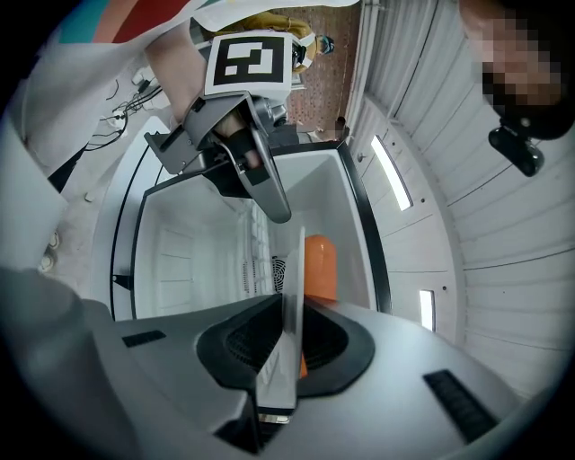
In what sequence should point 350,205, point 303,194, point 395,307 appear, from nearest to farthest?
point 350,205
point 303,194
point 395,307

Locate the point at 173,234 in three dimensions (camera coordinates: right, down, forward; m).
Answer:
(-0.300, 0.017, 0.290)

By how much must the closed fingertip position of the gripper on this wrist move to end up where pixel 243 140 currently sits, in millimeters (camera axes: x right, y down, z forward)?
(-34, -132, 1)

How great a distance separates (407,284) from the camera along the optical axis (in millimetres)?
1763

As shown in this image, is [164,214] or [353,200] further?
[164,214]

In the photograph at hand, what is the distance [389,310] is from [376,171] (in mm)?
2970

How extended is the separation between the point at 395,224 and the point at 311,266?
2.656 meters

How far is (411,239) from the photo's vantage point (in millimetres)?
1672

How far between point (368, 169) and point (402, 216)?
1.341m

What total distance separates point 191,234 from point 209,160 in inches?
11.96

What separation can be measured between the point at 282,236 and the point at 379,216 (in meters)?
2.893

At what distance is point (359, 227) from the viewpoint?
0.538 ft

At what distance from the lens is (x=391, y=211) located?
6.927ft

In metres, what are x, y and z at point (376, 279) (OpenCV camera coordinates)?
(0.107, 0.064, 0.143)

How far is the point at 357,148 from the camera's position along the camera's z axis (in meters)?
2.826

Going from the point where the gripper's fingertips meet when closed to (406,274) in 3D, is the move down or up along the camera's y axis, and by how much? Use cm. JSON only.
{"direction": "down", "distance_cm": 74.2}

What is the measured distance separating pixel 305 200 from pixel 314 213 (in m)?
0.058

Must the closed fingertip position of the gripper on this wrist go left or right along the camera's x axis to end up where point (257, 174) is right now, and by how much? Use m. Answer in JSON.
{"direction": "left", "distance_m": 0.024}

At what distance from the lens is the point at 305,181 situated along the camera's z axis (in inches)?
10.06

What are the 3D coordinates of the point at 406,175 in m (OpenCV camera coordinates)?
(1.734, -0.769, 1.559)

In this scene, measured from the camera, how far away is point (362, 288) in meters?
0.154

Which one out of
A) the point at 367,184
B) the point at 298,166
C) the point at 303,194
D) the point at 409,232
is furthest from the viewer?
the point at 367,184

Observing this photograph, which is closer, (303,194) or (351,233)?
(351,233)

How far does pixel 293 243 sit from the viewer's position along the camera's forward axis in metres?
0.361

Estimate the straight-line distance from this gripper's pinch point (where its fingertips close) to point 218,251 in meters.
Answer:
0.300

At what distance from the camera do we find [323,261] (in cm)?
12.4

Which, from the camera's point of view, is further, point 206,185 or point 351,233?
point 206,185
